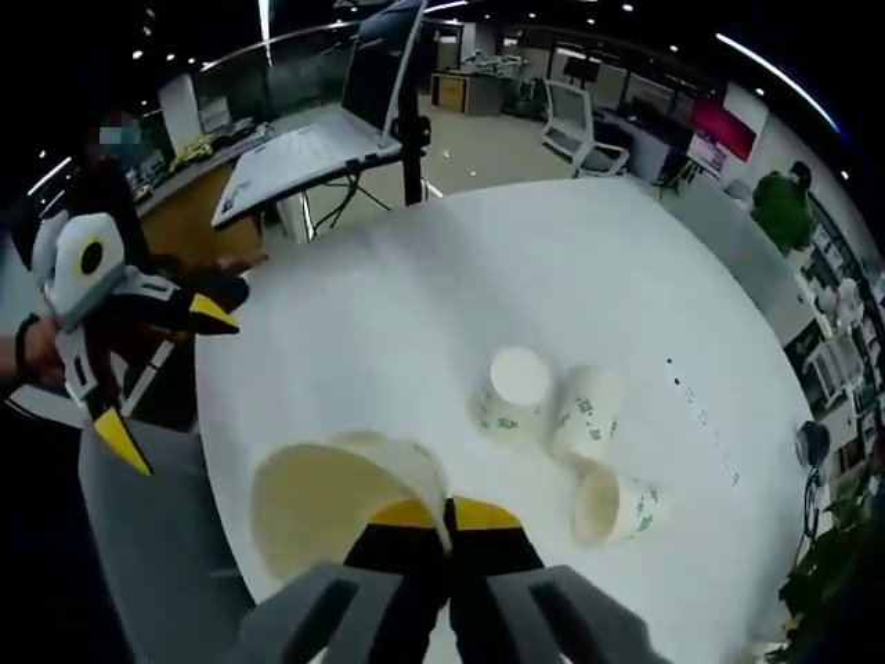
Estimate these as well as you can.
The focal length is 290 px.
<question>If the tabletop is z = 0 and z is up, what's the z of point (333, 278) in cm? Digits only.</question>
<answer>0.0</answer>
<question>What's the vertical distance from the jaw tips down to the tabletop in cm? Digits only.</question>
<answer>14.5</answer>
